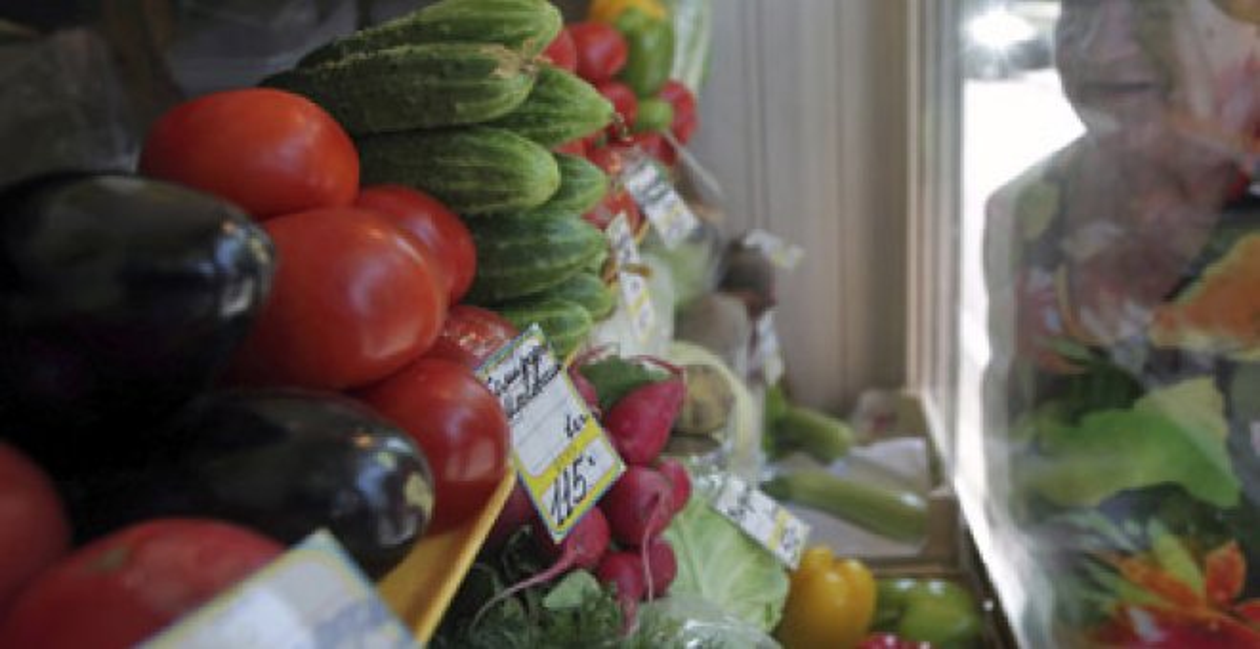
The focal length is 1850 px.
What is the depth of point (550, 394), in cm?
78.5
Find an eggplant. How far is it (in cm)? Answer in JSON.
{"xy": [273, 472], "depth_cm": 58.0}
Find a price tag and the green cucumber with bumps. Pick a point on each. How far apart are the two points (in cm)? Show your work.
Price tag: pixel (550, 432), depth ≈ 78.1 cm
Green cucumber with bumps: pixel (415, 86), depth ≈ 83.9 cm
Gap across the image ≈ 16.6 cm
Depth gap = 83.9 - 78.1 = 5.8 cm
Distance = sqrt(gap across the image^2 + depth gap^2) = sqrt(16.6^2 + 5.8^2) = 17.6 cm
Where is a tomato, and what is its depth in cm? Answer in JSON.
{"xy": [342, 302], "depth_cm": 65.5}
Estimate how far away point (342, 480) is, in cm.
58.9
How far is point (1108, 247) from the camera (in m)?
0.906
